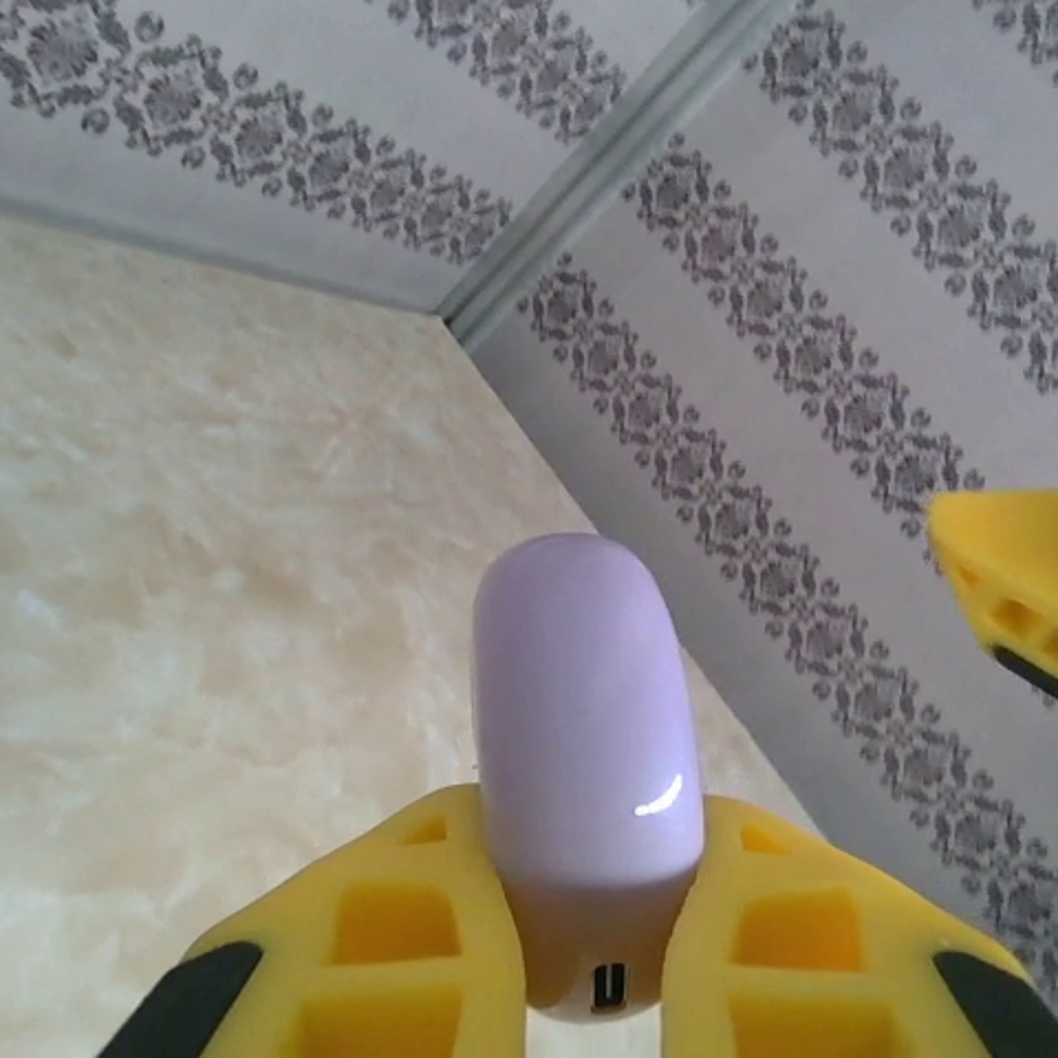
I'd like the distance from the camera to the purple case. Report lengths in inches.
Roughly 2.9 in
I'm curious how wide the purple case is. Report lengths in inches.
Roughly 0.8 in
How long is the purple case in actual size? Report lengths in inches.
Roughly 1.7 in
